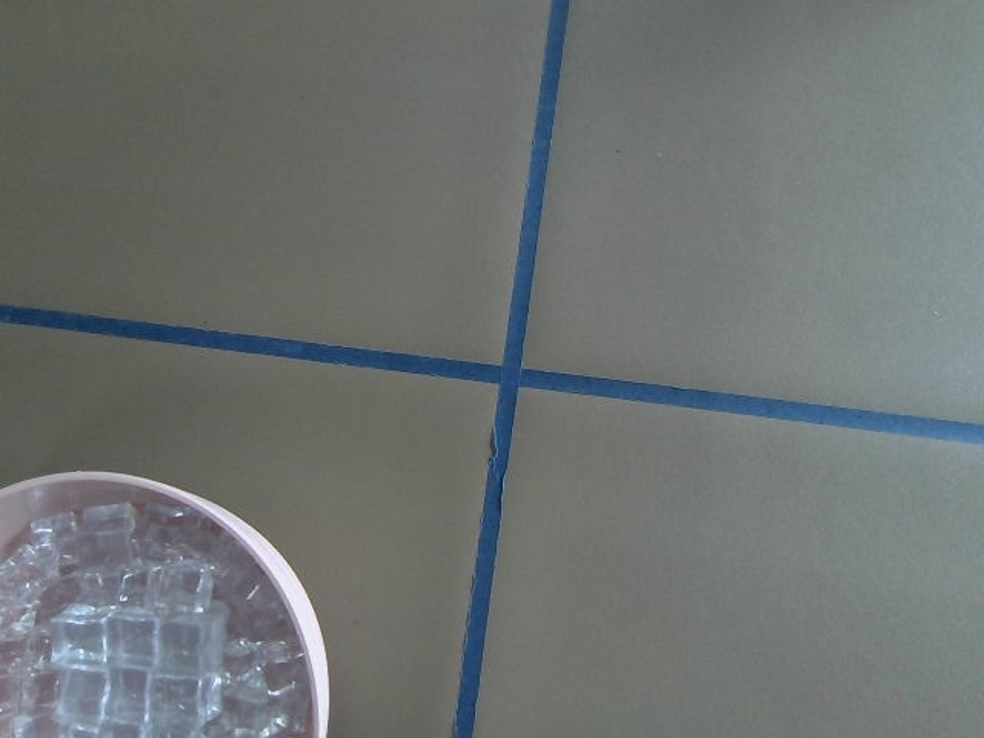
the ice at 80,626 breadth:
25 millimeters.
